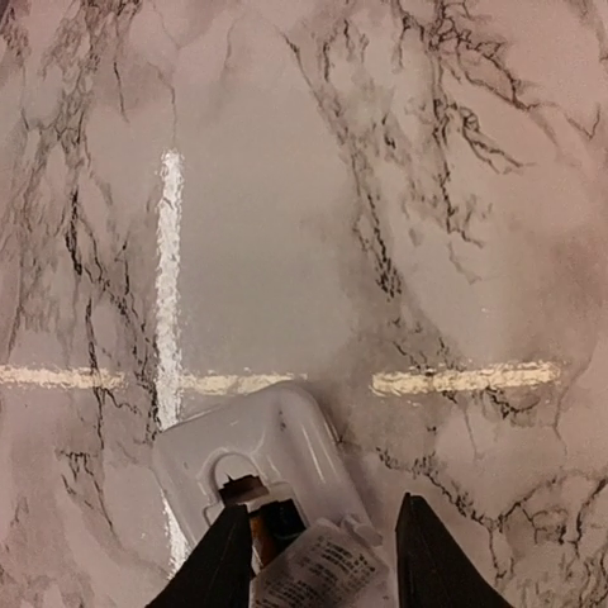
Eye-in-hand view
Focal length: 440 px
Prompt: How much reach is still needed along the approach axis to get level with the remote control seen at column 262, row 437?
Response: roughly 1.6 centimetres

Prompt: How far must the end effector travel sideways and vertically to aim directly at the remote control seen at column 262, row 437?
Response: left by 1.5 centimetres and up by 1.2 centimetres

